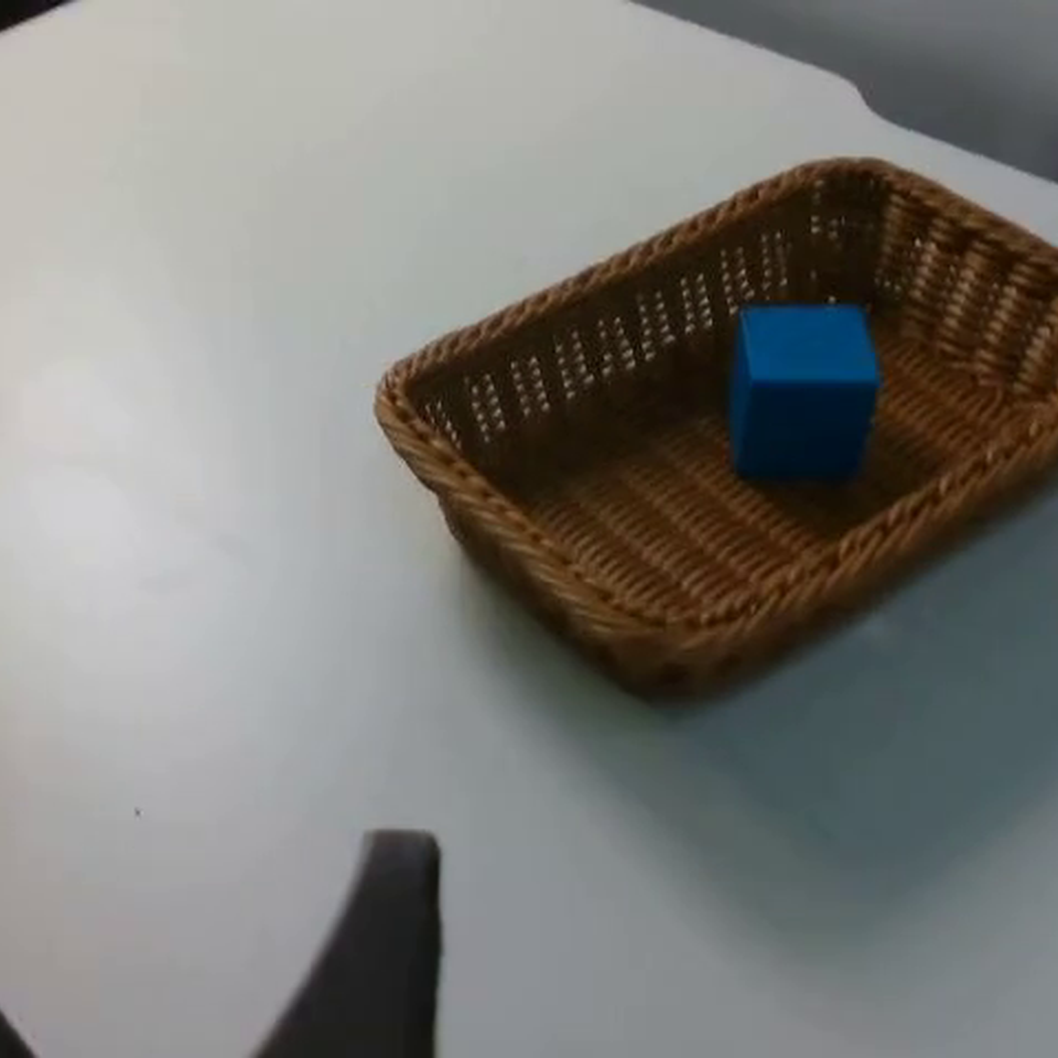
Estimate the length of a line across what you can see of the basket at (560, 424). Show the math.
Physical size ≈ 18.9 cm
Opposite edges: (675, 228), (862, 601)
Apparent size = √((862 - 675)² + (601 - 228)²) = 417 px
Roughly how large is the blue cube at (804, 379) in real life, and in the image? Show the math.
Physical size ≈ 7.1 cm
Opposite edges: (804, 307), (804, 479)
Apparent size = 479 - 307 = 172 px
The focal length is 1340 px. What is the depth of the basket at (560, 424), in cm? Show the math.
Depth = focal length × physical size / apparent size = 1340 × 18.9 / 417 = 60.7 cm
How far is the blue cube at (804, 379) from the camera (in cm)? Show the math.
Depth = focal length × physical size / apparent size = 1340 × 7.1 / 172 = 55.3 cm
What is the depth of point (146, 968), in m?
0.449
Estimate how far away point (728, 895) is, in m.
0.453
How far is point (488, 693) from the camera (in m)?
0.519
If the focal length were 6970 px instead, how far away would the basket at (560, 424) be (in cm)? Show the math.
Depth = focal length × physical size / apparent size = 6970 × 18.9 / 417 = 315.9 cm
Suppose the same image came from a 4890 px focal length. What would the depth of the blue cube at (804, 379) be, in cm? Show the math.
Depth = focal length × physical size / apparent size = 4890 × 7.1 / 172 = 201.9 cm
